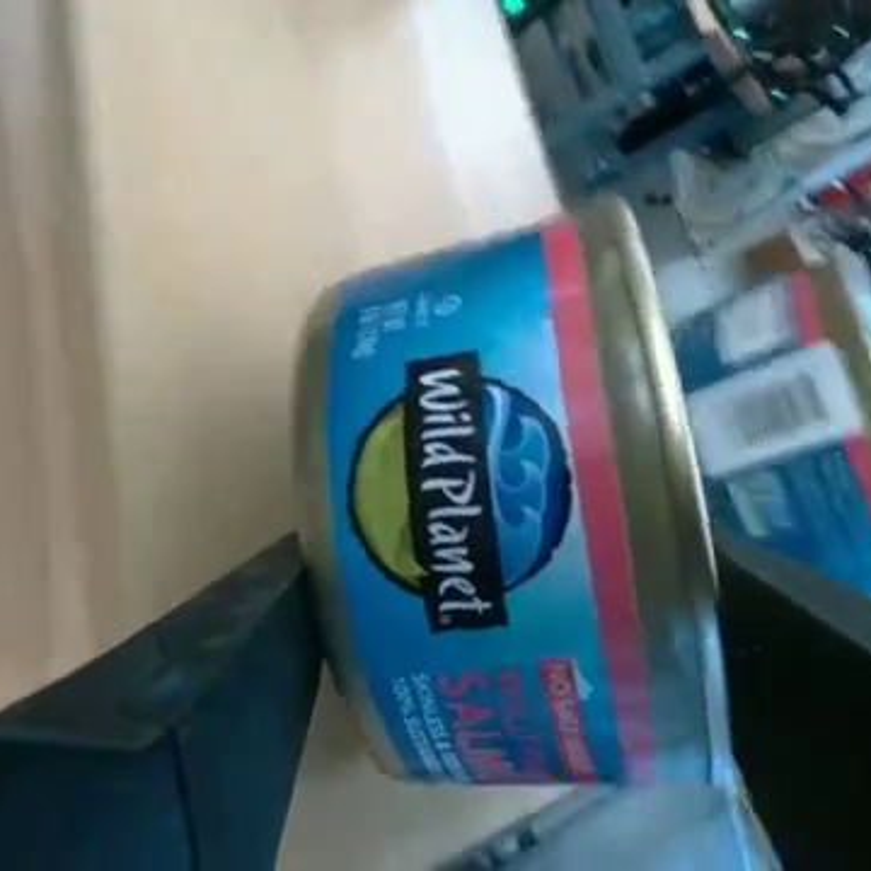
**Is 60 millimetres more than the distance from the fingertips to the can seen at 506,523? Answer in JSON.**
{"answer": true}

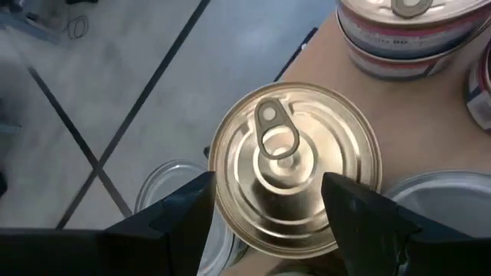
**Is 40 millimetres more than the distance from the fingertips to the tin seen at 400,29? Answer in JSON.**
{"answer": false}

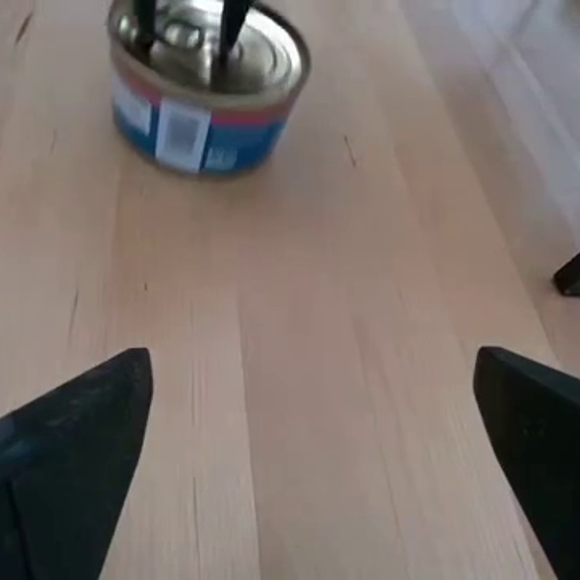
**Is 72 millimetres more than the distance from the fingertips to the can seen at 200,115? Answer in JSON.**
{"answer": false}

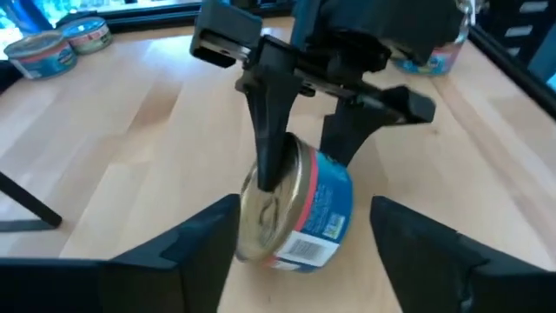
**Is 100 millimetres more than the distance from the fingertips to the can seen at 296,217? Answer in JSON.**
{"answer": true}

